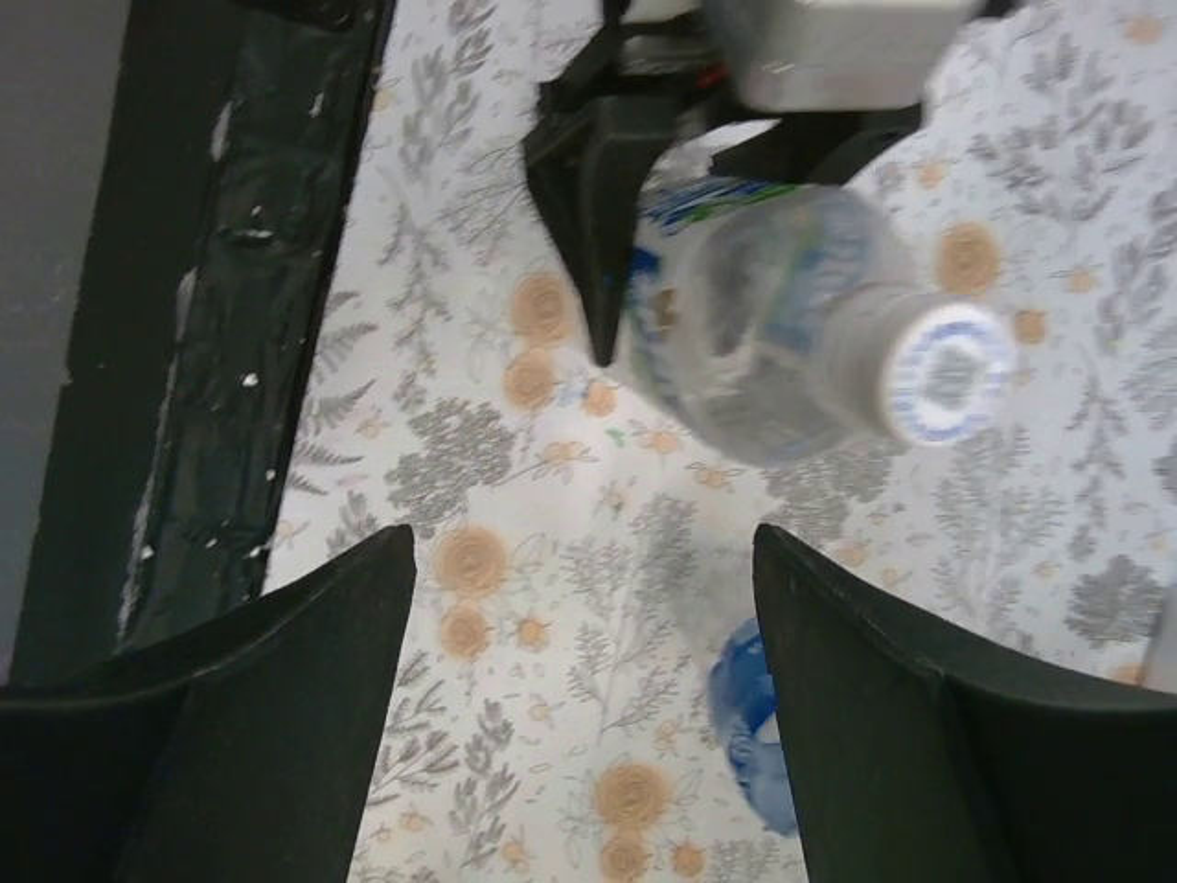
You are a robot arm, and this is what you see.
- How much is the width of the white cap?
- Around 0.036 m.
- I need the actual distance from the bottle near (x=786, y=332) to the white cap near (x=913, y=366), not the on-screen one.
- Around 0.035 m.
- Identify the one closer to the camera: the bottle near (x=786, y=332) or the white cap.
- The white cap.
